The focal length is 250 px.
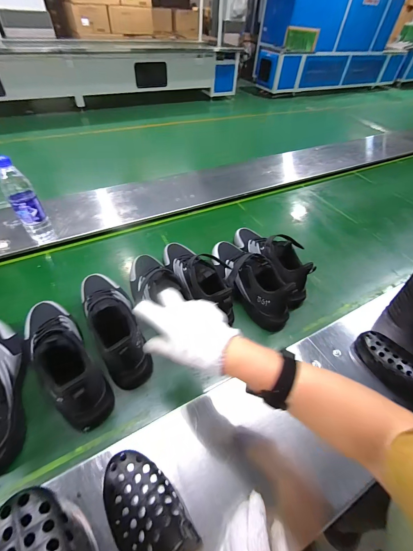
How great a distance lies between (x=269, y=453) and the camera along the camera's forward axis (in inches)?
21.39

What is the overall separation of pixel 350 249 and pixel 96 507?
3.073ft

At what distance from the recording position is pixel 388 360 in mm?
502

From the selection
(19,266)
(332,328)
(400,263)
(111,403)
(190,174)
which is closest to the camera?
(111,403)

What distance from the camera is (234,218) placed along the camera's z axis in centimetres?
93.8

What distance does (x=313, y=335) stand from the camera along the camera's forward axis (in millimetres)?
573

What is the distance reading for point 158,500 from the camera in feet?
1.12

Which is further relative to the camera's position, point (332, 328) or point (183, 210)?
point (183, 210)

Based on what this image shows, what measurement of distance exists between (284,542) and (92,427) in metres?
0.33

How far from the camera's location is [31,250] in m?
0.73

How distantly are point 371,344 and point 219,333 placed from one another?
380 millimetres

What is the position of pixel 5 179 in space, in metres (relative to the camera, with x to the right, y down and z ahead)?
(-0.480, -0.229, 0.597)

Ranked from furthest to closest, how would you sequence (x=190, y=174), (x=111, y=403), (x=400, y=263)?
(x=190, y=174)
(x=400, y=263)
(x=111, y=403)

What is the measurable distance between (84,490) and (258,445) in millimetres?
348

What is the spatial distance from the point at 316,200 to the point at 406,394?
0.76 metres

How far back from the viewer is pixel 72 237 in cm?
79.3

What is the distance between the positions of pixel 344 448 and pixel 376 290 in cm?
56.9

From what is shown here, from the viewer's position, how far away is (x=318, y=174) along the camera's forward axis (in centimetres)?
120.9

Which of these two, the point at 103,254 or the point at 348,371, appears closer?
the point at 348,371

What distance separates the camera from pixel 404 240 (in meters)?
0.97

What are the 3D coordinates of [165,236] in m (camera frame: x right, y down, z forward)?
(-0.134, -0.127, 0.826)

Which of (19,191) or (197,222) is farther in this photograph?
(197,222)

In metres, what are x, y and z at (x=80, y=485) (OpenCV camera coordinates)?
(-0.187, 0.310, 0.376)
